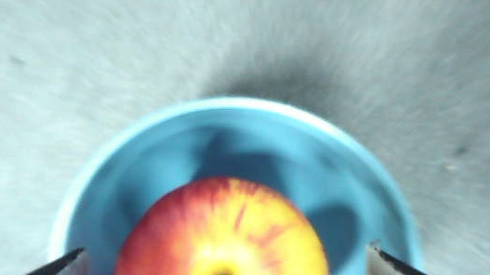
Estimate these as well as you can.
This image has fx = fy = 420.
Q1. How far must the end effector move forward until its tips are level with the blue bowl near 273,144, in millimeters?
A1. It's 50mm.

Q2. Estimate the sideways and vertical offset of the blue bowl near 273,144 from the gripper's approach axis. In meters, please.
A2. Shift 0.017m right and 0.023m up.

